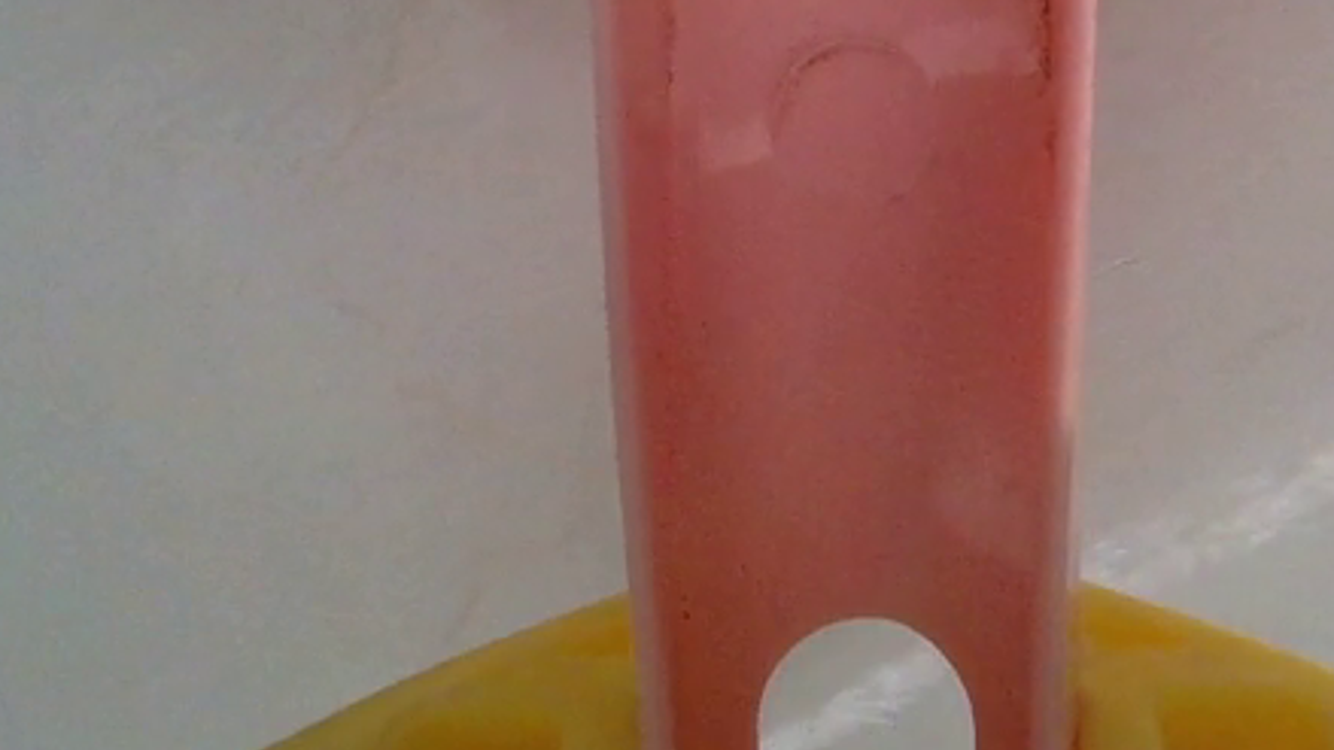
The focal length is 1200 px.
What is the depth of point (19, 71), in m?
0.132
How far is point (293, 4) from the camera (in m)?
0.132
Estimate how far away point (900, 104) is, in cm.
7.1
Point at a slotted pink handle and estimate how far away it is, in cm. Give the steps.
Position in the image: (843, 34)
Opposite edges: (621, 387), (1068, 387)
Apparent size = 1068 − 621 = 447 px
Physical size ≈ 2.6 cm
Distance = focal length × physical size ÷ apparent size = 1200 × 2.6 ÷ 447 = 7.0 cm
